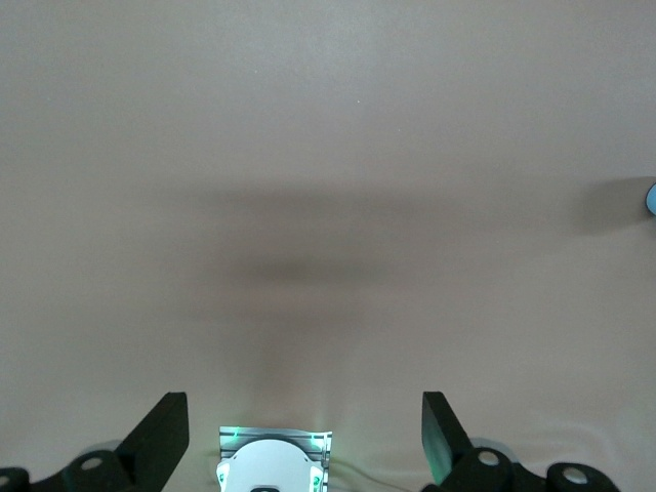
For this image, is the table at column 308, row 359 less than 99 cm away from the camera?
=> yes
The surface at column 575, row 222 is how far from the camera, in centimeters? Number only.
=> 54
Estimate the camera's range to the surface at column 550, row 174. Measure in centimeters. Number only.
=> 52
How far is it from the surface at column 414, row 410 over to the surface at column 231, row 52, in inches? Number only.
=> 23
